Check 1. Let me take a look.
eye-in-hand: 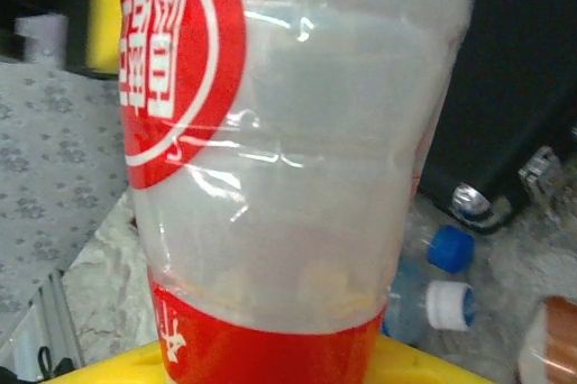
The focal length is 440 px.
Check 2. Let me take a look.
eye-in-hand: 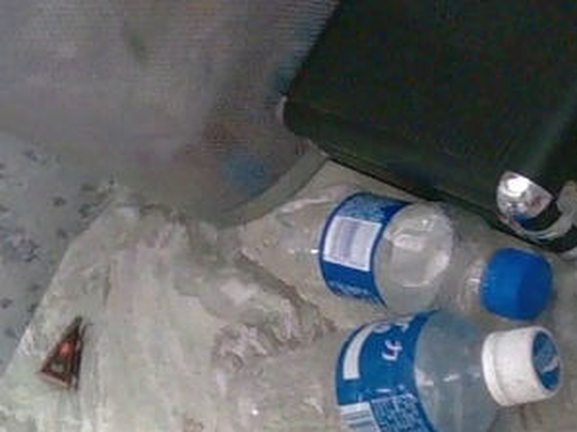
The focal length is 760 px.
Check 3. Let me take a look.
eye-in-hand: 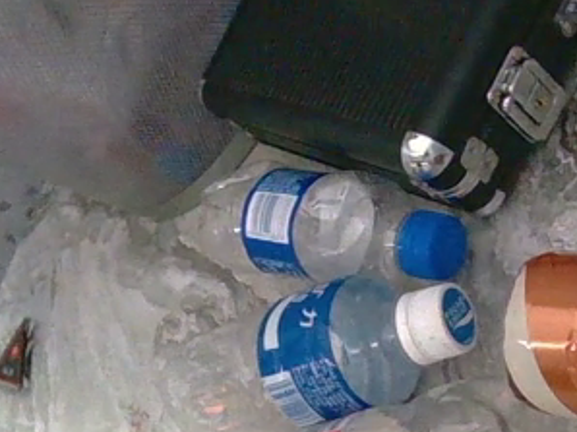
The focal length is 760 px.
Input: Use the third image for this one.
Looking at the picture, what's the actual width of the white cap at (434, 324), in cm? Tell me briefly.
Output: The white cap at (434, 324) measures 3.4 centimeters across.
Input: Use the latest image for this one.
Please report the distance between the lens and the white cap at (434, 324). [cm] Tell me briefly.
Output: Along the camera's viewing axis, the white cap at (434, 324) is 30.0 centimeters out.
